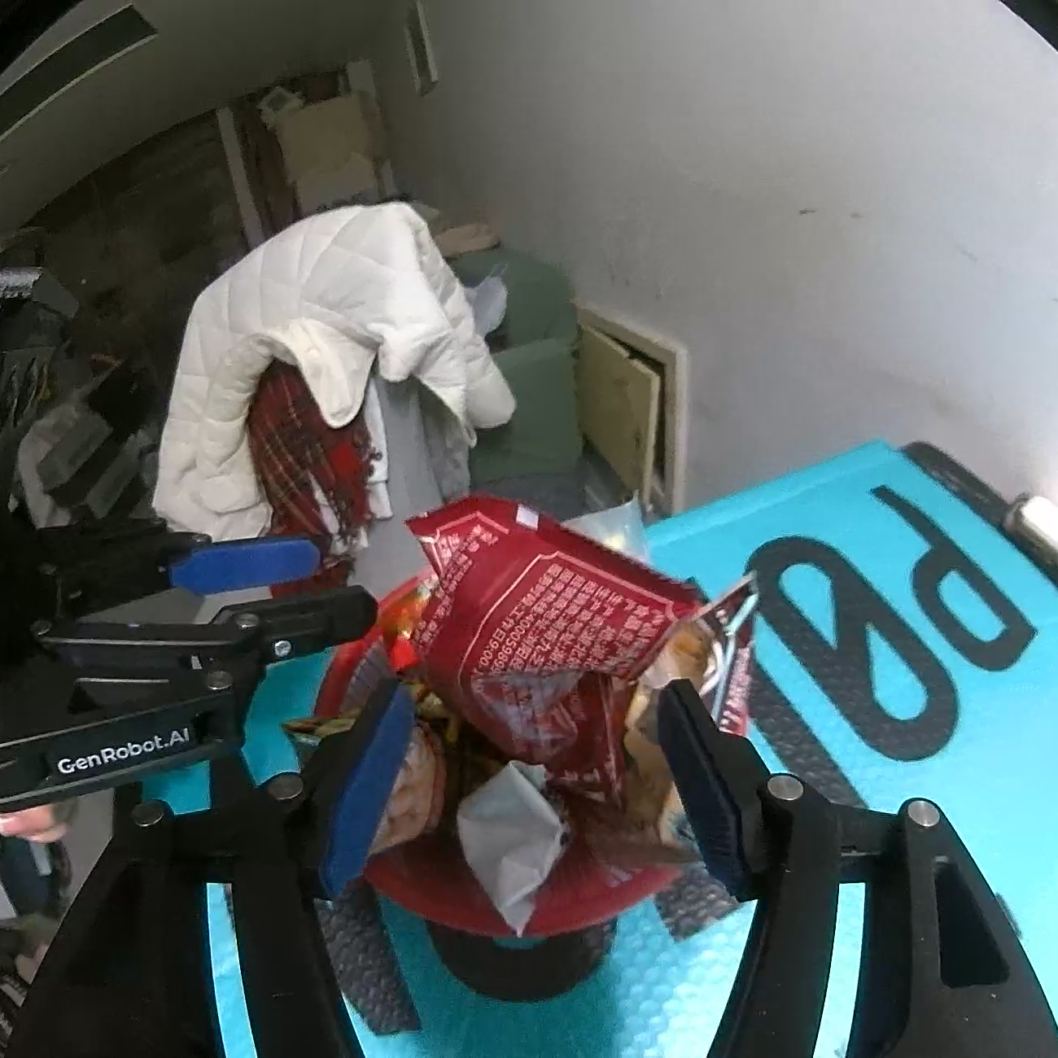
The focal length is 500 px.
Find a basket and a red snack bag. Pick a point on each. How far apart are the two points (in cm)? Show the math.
Basket: at (588, 896), depth ≈ 13.5 cm
Red snack bag: at (547, 619), depth ≈ 12.2 cm
Difference across the image ≈ 9.5 cm
Depth difference = 13.5 - 12.2 = 1.3 cm
Distance = √(difference across the image² + depth difference²) = √(9.5² + 1.3²) = 9.6 cm
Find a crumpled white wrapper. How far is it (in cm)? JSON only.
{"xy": [510, 839], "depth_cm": 13.6}
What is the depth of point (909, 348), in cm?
36.9
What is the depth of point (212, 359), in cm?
61.5
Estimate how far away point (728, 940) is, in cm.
15.2
